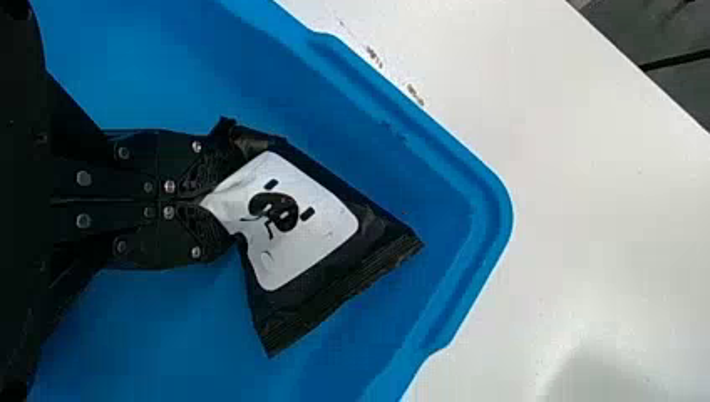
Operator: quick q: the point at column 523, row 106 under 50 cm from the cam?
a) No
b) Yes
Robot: b)
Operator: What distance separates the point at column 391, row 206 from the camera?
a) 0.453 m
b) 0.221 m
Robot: b)
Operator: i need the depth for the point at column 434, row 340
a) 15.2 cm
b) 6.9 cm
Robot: a)
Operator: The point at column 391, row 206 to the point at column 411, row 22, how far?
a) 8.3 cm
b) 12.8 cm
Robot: b)
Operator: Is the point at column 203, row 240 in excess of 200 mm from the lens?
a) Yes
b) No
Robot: b)
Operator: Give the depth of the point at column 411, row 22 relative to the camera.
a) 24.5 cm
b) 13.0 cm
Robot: a)
